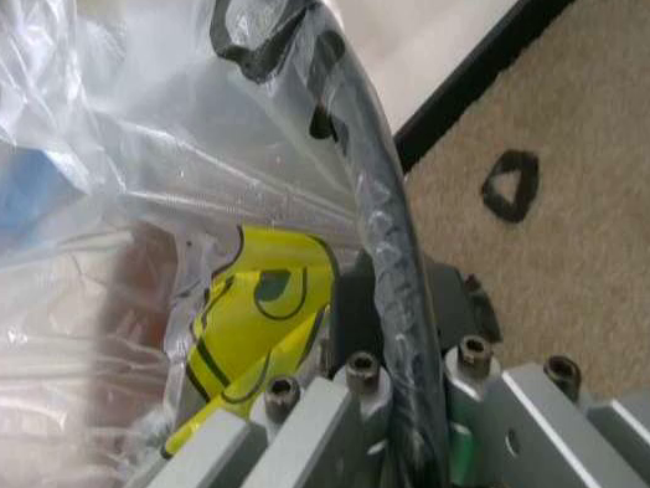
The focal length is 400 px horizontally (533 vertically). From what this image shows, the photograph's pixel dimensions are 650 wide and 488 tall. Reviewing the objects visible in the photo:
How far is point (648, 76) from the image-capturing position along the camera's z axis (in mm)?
372

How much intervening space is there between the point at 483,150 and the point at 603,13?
0.16 metres

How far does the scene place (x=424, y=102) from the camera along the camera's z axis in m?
0.49

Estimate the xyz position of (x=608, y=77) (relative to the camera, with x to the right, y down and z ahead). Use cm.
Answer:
(29.1, -12.8, 39.7)

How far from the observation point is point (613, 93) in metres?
0.39

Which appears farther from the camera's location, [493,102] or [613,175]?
[493,102]

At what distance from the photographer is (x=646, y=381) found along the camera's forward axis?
30.6cm

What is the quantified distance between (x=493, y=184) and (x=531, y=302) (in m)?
0.11

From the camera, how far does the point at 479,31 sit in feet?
1.49

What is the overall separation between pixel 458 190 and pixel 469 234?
47 mm

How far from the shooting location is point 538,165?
0.42 metres

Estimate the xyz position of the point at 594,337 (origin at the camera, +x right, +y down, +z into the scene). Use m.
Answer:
(0.239, 0.062, 0.340)

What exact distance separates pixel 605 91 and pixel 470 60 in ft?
0.47

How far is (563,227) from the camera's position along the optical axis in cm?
38.6

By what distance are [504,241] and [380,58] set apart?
0.20 m

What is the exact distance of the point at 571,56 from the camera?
431 millimetres

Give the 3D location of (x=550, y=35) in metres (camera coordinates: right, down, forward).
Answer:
(0.262, -0.181, 0.455)

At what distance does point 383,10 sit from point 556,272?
26.1 cm

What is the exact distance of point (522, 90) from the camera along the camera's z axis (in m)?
0.46

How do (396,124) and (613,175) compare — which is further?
(396,124)

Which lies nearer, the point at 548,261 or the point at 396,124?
the point at 548,261
